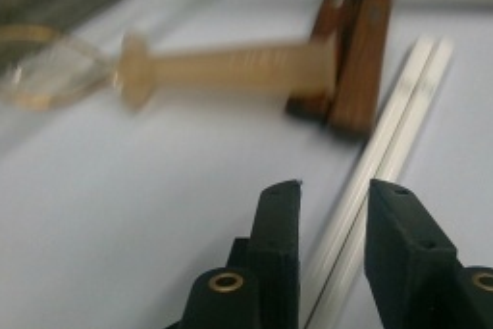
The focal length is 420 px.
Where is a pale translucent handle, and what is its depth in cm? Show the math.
Pixel: (289, 68)
Endpoints: (118, 72), (334, 72)
Apparent span = 334 - 118 = 216 px
Actual span ≈ 7.7 cm
Depth = focal length · actual span / apparent span = 420 · 7.7 / 216 = 15.0 cm
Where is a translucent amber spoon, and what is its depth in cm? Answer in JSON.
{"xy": [37, 66], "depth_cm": 16.6}
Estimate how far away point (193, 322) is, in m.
0.059
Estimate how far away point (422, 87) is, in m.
0.173
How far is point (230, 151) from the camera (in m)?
0.153
